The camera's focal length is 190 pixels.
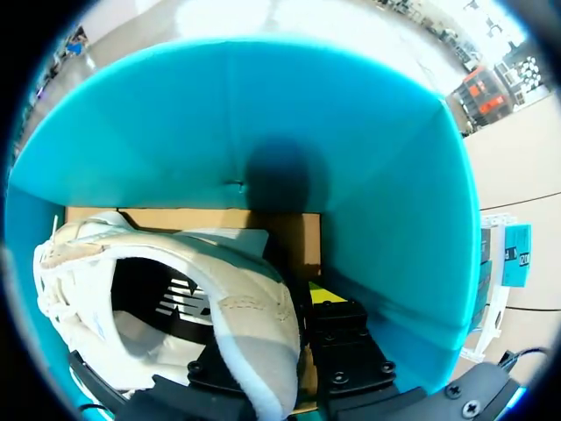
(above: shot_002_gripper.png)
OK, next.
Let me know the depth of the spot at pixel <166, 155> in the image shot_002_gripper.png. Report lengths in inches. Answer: approx. 2.6 inches
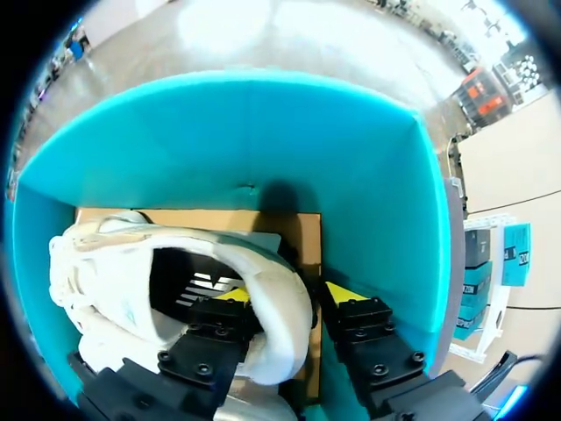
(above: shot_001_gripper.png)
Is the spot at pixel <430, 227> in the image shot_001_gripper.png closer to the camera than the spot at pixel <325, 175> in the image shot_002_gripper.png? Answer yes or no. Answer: yes
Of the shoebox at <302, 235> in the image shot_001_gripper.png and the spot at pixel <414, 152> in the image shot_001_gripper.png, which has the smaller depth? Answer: the spot at pixel <414, 152> in the image shot_001_gripper.png
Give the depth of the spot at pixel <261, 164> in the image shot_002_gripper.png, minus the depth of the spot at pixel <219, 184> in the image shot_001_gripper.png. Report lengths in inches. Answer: -1.3 inches
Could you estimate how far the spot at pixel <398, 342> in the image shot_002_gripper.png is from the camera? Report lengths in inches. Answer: approx. 2.3 inches
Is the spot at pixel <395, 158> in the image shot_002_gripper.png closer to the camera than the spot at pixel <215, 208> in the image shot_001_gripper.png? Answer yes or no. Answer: yes
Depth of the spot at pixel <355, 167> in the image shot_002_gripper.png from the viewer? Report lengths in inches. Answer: approx. 3.2 inches
